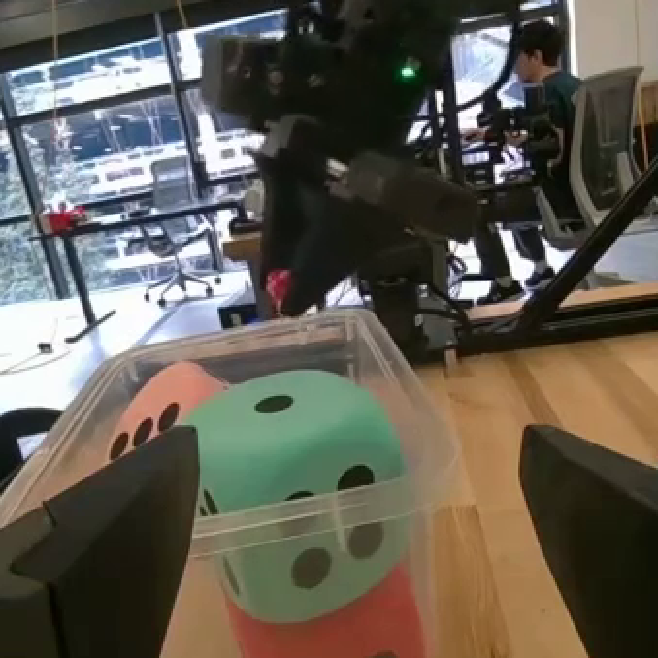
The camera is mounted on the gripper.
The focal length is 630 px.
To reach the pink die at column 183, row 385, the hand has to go left.
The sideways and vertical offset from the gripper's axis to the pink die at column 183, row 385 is 7.7 centimetres to the left and 7.7 centimetres down.
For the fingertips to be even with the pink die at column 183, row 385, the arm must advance 20.3 centimetres.
